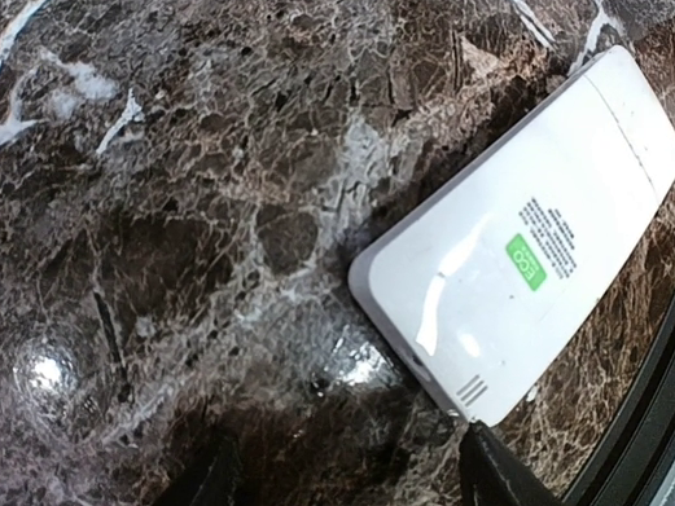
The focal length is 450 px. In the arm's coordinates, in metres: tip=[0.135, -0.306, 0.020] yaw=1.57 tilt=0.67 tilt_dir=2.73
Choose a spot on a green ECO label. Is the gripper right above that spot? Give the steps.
Green ECO label: at (525, 259)
Where the gripper would land: (339, 434)
Gap right in the image ≈ 0.044 m
Gap up in the image ≈ 0.043 m
Image right, in the arm's axes = (cos(yaw), sin(yaw)) = (cos(1.57), sin(1.57)) = (0.001, 1.000)
Image up, in the arm's axes = (-sin(yaw), cos(yaw)) = (-1.000, 0.001)
Move = gap right * image right + gap up * image up = 0.044 * (0.001, 1.000) + 0.043 * (-1.000, 0.001) = (-0.043, 0.044) m
Goal = tip + move = (0.135, -0.306) + (-0.043, 0.044) = (0.092, -0.262) m
Length of the move = sqrt((-0.043)^2 + 0.044^2) = 0.062 m
Lined up (within 0.02 m)? 0.062 >= 0.02, so no
